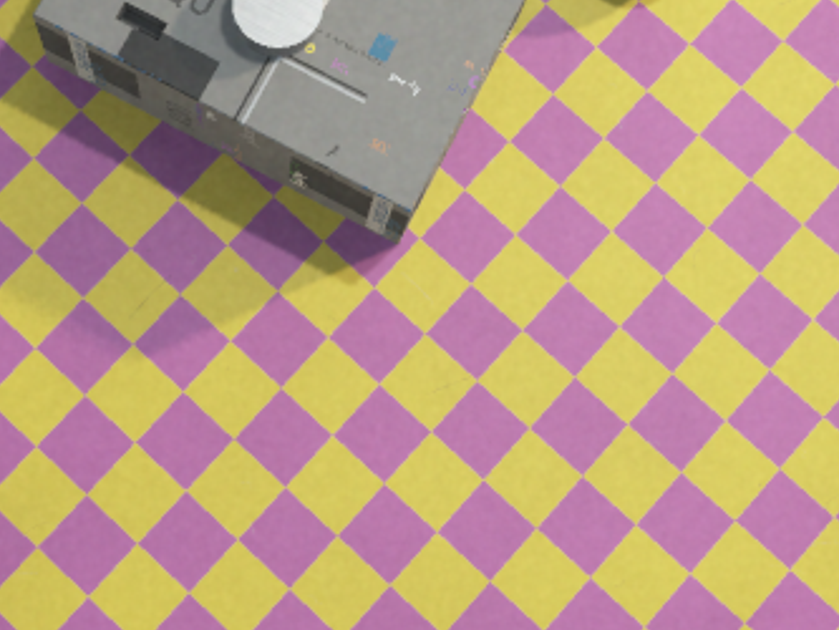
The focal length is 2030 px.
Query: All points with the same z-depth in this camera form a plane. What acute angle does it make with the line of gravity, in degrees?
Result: 80 deg.
